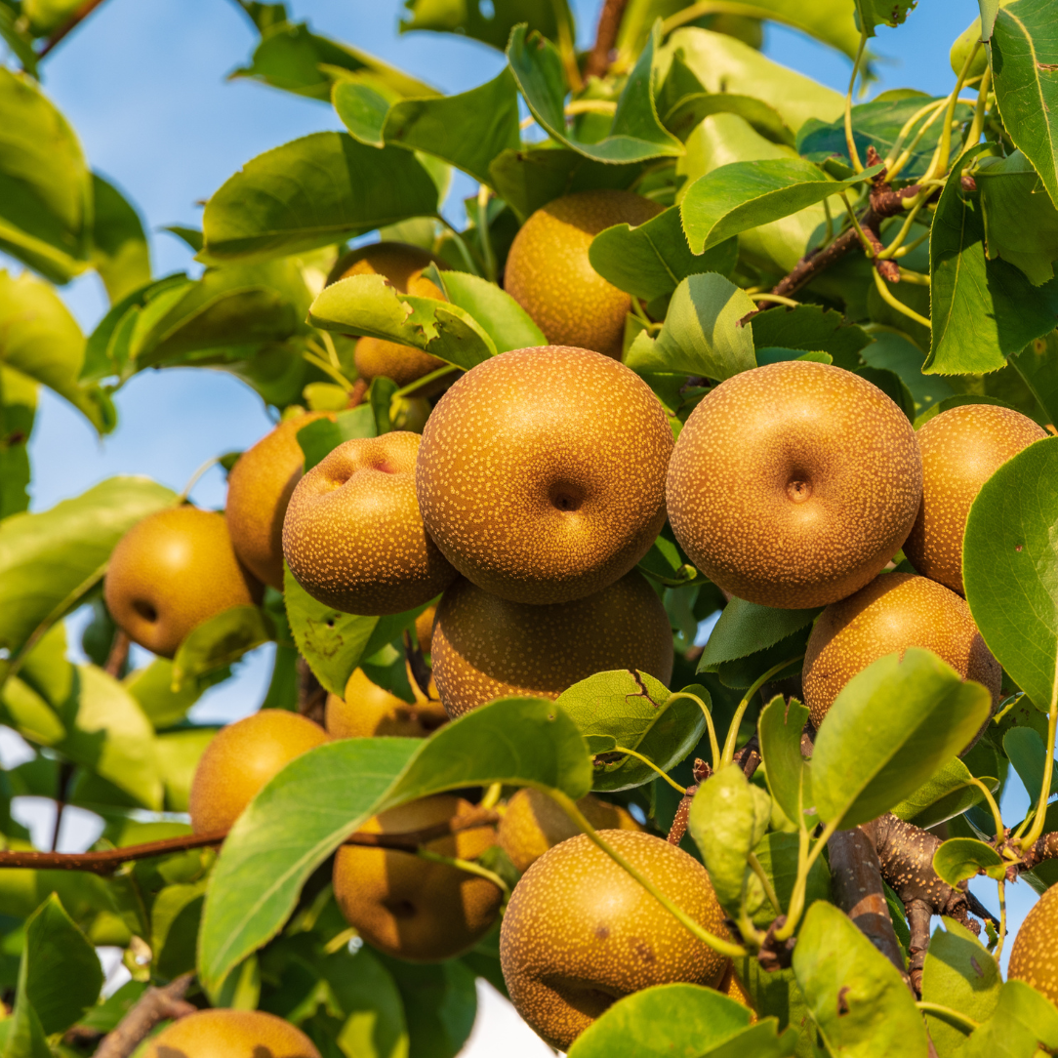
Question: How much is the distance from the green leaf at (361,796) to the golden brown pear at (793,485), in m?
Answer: 0.185 m

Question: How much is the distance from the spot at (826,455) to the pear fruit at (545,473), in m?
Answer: 0.094 m

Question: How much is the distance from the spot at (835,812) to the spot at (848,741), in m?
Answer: 0.023 m

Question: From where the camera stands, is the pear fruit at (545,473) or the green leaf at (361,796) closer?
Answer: I'd say the green leaf.

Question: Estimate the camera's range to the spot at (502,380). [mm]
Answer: About 573 mm.

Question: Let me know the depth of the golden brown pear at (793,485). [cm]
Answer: 55.6 cm.

